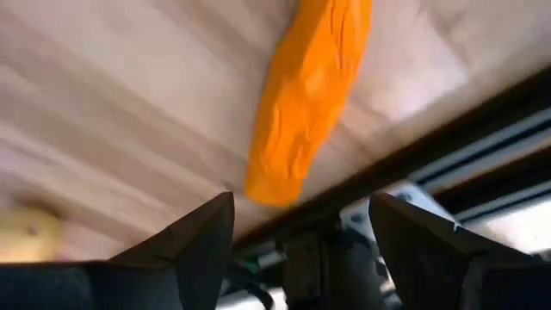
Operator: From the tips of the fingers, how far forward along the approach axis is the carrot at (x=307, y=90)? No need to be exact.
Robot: About 3 cm
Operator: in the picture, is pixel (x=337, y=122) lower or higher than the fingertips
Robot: Higher
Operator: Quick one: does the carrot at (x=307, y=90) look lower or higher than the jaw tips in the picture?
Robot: Higher
